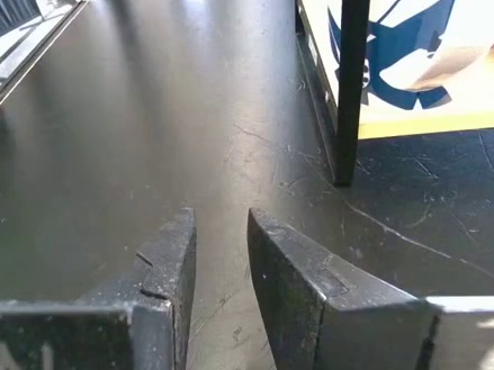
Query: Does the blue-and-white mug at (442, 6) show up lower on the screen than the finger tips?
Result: No.
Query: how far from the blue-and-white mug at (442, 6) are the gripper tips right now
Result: 0.121 m.
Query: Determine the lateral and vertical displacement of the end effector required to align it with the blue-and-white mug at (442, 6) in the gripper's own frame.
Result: Right: 0.084 m, up: 0.065 m.
